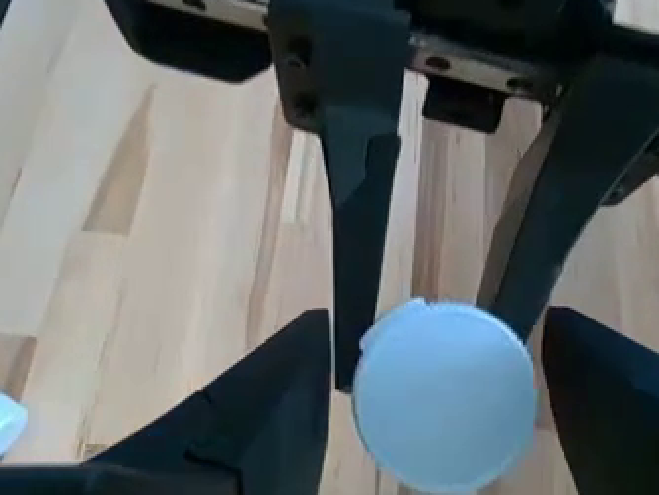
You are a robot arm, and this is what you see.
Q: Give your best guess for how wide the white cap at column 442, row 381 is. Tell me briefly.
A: I'd estimate 3 cm.
